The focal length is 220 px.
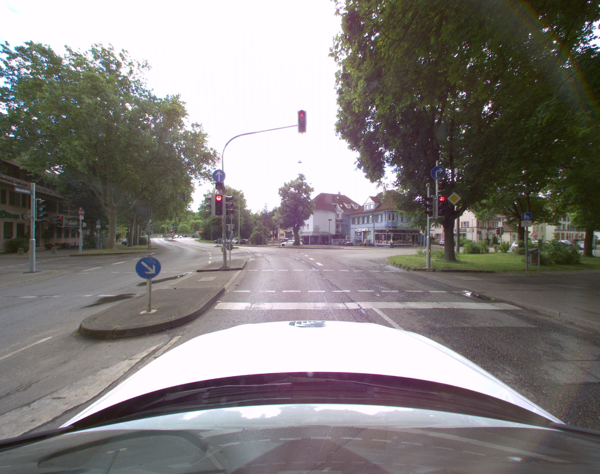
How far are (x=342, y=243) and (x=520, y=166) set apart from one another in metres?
41.1

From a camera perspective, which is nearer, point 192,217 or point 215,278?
point 215,278

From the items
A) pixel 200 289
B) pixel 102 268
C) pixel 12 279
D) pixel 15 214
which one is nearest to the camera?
pixel 200 289

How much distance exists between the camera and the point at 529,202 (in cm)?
2200

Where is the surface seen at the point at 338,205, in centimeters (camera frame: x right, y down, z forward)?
(945, -814, 6188)

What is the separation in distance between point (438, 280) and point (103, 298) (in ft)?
33.9

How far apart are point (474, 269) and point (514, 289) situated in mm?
4376

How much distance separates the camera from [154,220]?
60.0 metres

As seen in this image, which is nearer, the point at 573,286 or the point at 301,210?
the point at 573,286

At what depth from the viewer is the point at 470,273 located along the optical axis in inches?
397

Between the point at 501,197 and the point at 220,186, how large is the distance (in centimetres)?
2522

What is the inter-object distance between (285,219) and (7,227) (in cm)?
3012

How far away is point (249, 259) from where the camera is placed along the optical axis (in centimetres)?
1538

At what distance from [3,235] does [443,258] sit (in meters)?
37.4

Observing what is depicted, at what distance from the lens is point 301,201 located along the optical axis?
34838mm

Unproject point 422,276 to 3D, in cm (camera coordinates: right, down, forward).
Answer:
(472, 162, 893)

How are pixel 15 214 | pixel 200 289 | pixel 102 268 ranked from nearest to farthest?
pixel 200 289
pixel 102 268
pixel 15 214

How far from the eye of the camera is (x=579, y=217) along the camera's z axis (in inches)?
695

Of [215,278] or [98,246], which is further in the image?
[98,246]

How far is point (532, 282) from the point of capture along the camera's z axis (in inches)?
313

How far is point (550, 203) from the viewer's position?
2606 cm

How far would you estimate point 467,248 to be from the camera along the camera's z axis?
85.6 ft

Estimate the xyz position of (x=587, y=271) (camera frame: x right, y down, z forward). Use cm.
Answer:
(1429, 179, 1131)
